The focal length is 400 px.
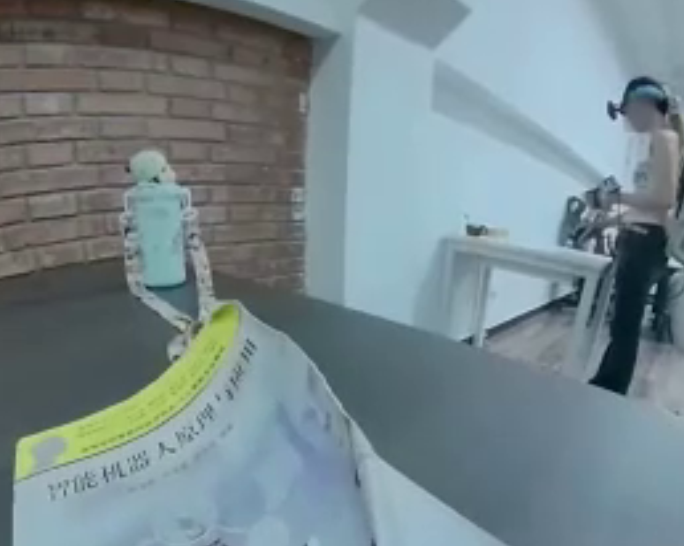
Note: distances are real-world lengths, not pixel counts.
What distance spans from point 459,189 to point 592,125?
2388 millimetres

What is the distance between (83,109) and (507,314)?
3.25 metres

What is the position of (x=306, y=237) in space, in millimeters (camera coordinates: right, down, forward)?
(-140, -142, 1641)

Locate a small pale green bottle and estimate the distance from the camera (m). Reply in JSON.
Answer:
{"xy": [160, 226], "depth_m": 0.728}

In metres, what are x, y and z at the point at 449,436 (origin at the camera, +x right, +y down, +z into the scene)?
(0.078, 0.116, 0.268)

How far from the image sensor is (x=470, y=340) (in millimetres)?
2878

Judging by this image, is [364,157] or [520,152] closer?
[364,157]

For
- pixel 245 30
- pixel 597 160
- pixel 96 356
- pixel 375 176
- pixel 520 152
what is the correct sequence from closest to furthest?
pixel 96 356
pixel 245 30
pixel 375 176
pixel 520 152
pixel 597 160

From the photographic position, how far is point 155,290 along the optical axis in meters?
0.73

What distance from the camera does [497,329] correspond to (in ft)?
10.66

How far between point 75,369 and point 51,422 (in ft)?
0.37

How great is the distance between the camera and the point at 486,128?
248.8 cm

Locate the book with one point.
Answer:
[194, 512]

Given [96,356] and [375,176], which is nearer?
[96,356]

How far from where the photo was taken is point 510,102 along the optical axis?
7.835 feet

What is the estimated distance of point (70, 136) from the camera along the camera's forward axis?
101.2 cm

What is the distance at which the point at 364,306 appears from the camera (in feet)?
5.38

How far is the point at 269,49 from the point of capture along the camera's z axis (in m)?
1.40

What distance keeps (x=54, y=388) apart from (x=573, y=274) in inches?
82.03
